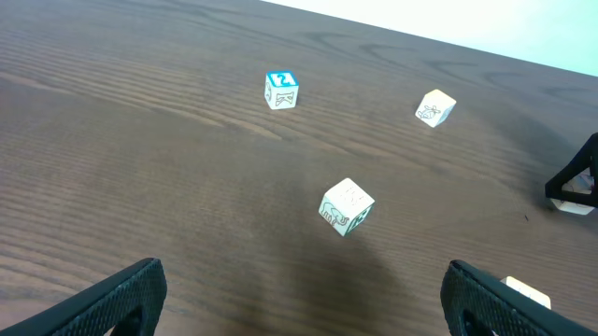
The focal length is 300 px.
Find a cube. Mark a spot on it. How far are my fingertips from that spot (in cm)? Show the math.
Where the fingertips would meet: at (298, 275), depth: about 9.5 cm
Cube: at (346, 206), depth: about 23.4 cm
Forward = object depth - fingertip depth = 23.4 - 9.5 = 13.9 cm
Right of the fingertips: about 3.5 cm
Down from the fingertips: about -0.4 cm
Straight-line distance = sqrt(forward^2 + right^2 + down^2) = sqrt(13.9^2 + 3.5^2 + (-0.4)^2) = 14.3 cm
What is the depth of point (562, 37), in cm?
55.0
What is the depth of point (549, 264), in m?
0.266
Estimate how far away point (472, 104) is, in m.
0.424
